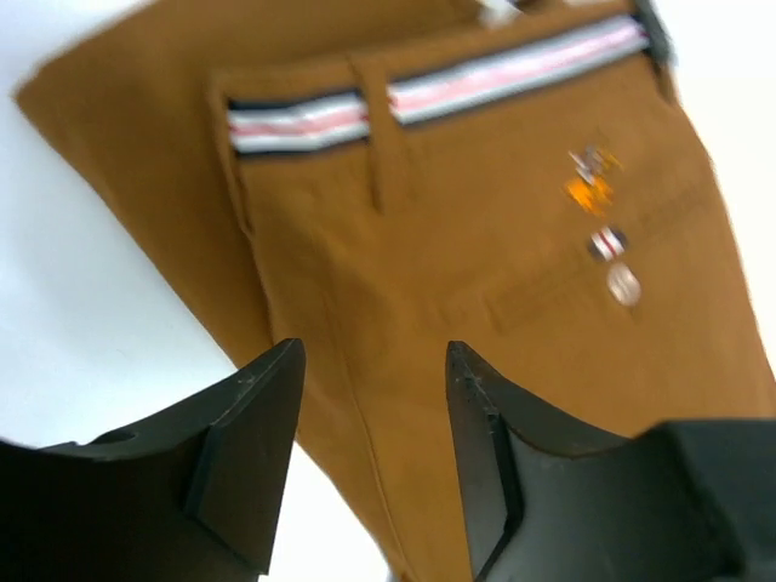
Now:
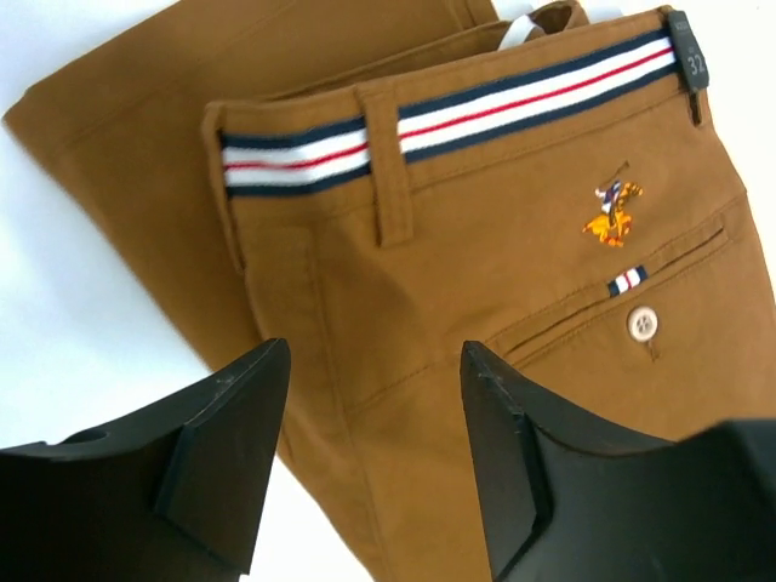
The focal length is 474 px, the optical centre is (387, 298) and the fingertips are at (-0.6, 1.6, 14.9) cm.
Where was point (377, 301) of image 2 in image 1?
[375, 261]
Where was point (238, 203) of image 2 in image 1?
[246, 166]
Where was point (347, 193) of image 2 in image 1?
[346, 158]
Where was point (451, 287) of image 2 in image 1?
[444, 249]
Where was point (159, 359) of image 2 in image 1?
[162, 326]
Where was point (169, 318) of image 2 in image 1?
[171, 285]
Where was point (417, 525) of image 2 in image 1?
[419, 477]
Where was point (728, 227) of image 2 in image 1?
[696, 193]
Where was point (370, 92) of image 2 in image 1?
[366, 64]
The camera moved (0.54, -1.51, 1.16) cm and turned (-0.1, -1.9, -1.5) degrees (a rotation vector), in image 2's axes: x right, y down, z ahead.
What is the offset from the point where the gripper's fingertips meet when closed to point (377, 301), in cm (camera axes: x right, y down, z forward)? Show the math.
Match in image 1: (375, 261)
Lens distortion: small
With the camera's turn undone = (375, 261) rotated by (0.1, 1.9, 1.5) degrees = (392, 260)
Disparity in y = 260 - 301 = -41 px
Pixels from centre = 260 - 298 = -38 px
Depth = (focal length * move down - pixels from centre * move ahead) / disparity = (474 * (-1.51) - (-38) * 1.16) / (-41) = (-715.74 - (-44.08)) / (-41) = -671.66 / (-41) = 16.4 cm
Right of the camera = (x - centre x) * depth / focal length = (377 - 387) * 16.4 / 474 = -0.3 cm
Down from the camera = (y - centre y) * depth / focal length = (301 - 298) * 16.4 / 474 = 0.1 cm
From the fingertips = (right, down, depth) - fingertips = (-0.3, 0.1, 16.4) - (-0.6, 1.6, 14.9) = (0.3, -1.5, 1.5) cm
If I closed now, would that point be between the fingertips? no
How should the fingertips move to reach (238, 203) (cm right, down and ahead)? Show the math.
Match in image 1: (246, 166)
Lens distortion: small
With the camera's turn undone = (246, 166) rotated by (0.1, 1.9, 1.5) degrees = (266, 163)
Disparity in y = 163 - 203 = -40 px
Pixels from centre = 163 - 298 = -135 px
Depth = (focal length * move down - pixels from centre * move ahead) / disparity = (474 * (-1.51) - (-135) * 1.16) / (-40) = (-715.74 - (-156.6)) / (-40) = -559.14 / (-40) = 14.0 cm
Right of the camera = (x - centre x) * depth / focal length = (238 - 387) * 14.0 / 474 = -4.4 cm
Down from the camera = (y - centre y) * depth / focal length = (203 - 298) * 14.0 / 474 = -2.8 cm
From the fingertips = (right, down, depth) - fingertips = (-4.4, -2.8, 14.0) - (-0.6, 1.6, 14.9) = (-3.8, -4.4, -0.9) cm
If I closed now, would that point be between the fingertips? no
